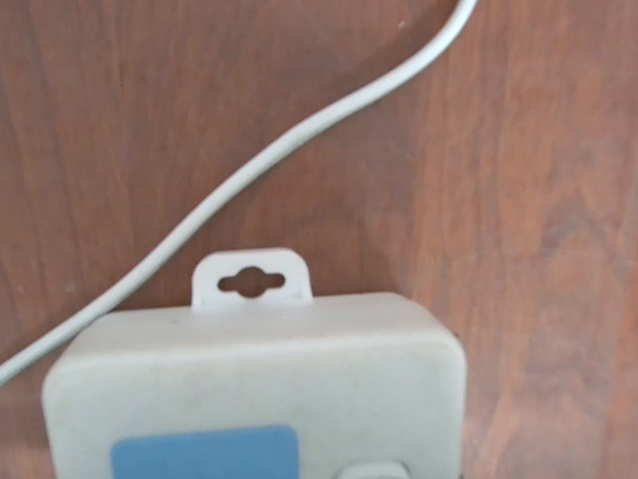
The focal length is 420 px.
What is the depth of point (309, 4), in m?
0.086
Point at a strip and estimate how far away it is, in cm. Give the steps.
Pixel: (257, 371)
Edge pixels: (48, 437), (462, 437)
Apparent span = 462 - 48 = 414 px
Actual span ≈ 7.6 cm
Distance from the camera = focal length × actual span / apparent span = 420 × 7.6 / 414 = 7.7 cm
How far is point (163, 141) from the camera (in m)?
0.090
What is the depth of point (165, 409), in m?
0.074
